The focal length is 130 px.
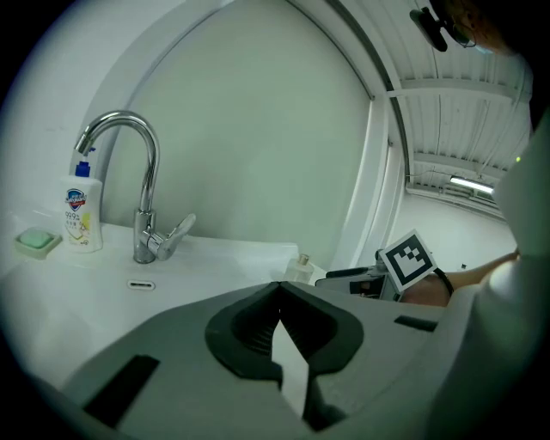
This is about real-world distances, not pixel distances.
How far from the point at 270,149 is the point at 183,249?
44.8cm

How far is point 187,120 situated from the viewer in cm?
28.6

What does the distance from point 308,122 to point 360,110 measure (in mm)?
714

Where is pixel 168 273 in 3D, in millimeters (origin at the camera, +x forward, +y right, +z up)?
(192, -200, -101)

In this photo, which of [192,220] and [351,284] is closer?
[351,284]

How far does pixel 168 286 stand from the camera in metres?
0.177

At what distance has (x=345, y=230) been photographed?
95.0cm

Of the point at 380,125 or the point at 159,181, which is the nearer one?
the point at 159,181

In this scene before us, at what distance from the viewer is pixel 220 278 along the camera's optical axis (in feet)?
0.832

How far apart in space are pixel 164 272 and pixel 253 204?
368 mm

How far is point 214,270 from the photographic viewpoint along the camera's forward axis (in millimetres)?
267

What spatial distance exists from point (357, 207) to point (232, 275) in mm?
992

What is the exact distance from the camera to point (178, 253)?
249 mm

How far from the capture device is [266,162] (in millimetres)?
480

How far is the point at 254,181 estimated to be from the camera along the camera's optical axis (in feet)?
1.554

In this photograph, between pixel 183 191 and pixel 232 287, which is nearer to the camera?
pixel 232 287

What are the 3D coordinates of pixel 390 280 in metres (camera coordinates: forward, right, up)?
(0.140, 0.165, -0.087)
